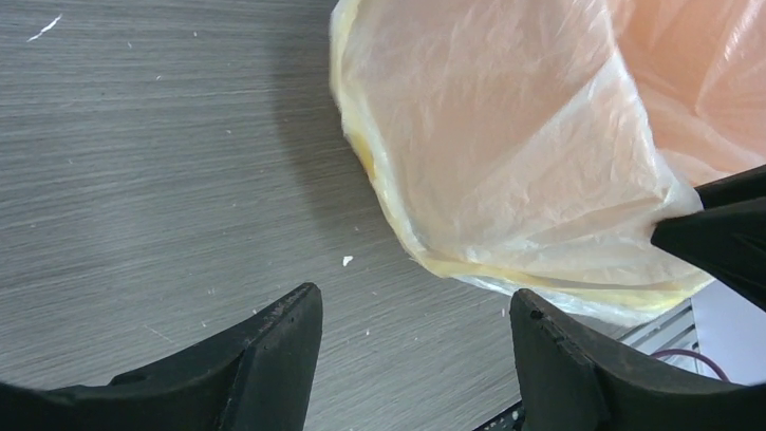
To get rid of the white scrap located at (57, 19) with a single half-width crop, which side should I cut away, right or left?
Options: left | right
left
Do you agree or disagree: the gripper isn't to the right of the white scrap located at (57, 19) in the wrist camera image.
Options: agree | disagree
disagree
